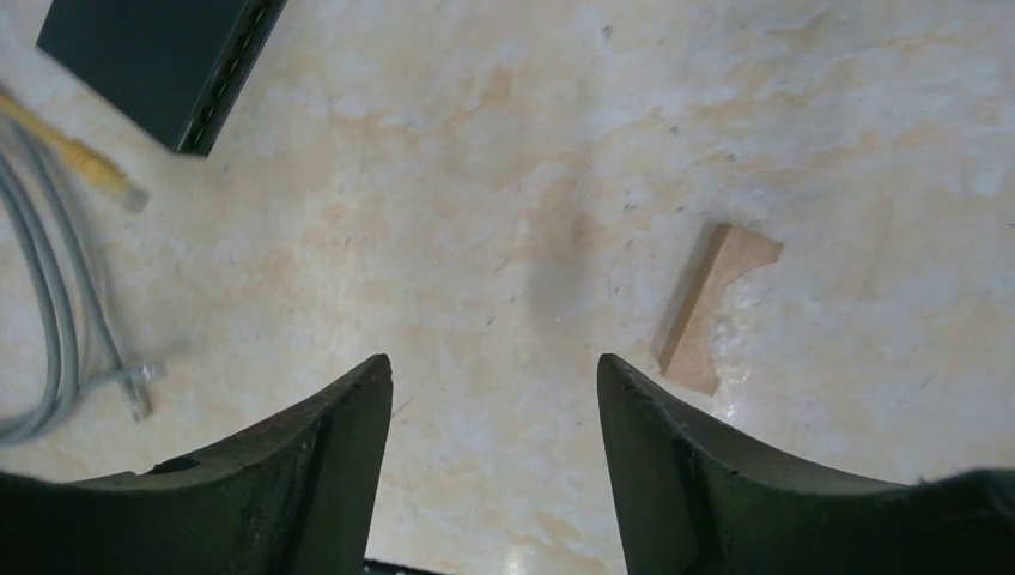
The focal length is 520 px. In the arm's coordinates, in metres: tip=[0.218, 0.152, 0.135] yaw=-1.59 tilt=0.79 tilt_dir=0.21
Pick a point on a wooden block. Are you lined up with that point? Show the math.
Wooden block: pixel (741, 250)
Spot straight below the gripper: (549, 306)
Error right in the image: about 0.086 m
Error up in the image: about 0.031 m
Image right, in the arm's axes = (cos(yaw), sin(yaw)) = (cos(-1.59), sin(-1.59)) = (-0.019, -1.000)
Image up, in the arm's axes = (-sin(yaw), cos(yaw)) = (1.000, -0.019)
Move = error right * image right + error up * image up = 0.086 * (-0.019, -1.000) + 0.031 * (1.000, -0.019) = (0.029, -0.087) m
New position = tip + move = (0.218, 0.152) + (0.029, -0.087) = (0.247, 0.065) m
Distance to move = sqrt(0.029^2 + (-0.087)^2) = 0.092 m
Lined up (within 0.02 m)? 0.092 >= 0.02, so no
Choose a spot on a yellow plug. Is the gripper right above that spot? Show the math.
Yellow plug: pixel (99, 173)
Spot straight below the gripper: (549, 306)
Error right in the image: about -0.270 m
Error up in the image: about 0.072 m
Image right, in the arm's axes = (cos(yaw), sin(yaw)) = (cos(-1.59), sin(-1.59)) = (-0.019, -1.000)
Image up, in the arm's axes = (-sin(yaw), cos(yaw)) = (1.000, -0.019)
Move = error right * image right + error up * image up = -0.270 * (-0.019, -1.000) + 0.072 * (1.000, -0.019) = (0.077, 0.269) m
New position = tip + move = (0.218, 0.152) + (0.077, 0.269) = (0.295, 0.421) m
Distance to move = sqrt(0.077^2 + 0.269^2) = 0.280 m
Lined up (within 0.02 m)? 0.280 >= 0.02, so no
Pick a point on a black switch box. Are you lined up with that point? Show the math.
Black switch box: pixel (159, 53)
Spot straight below the gripper: (549, 306)
Error right in the image: about -0.199 m
Error up in the image: about 0.128 m
Image right, in the arm's axes = (cos(yaw), sin(yaw)) = (cos(-1.59), sin(-1.59)) = (-0.019, -1.000)
Image up, in the arm's axes = (-sin(yaw), cos(yaw)) = (1.000, -0.019)
Move = error right * image right + error up * image up = -0.199 * (-0.019, -1.000) + 0.128 * (1.000, -0.019) = (0.132, 0.197) m
New position = tip + move = (0.218, 0.152) + (0.132, 0.197) = (0.350, 0.349) m
Distance to move = sqrt(0.132^2 + 0.197^2) = 0.237 m
Lined up (within 0.02 m)? 0.237 >= 0.02, so no
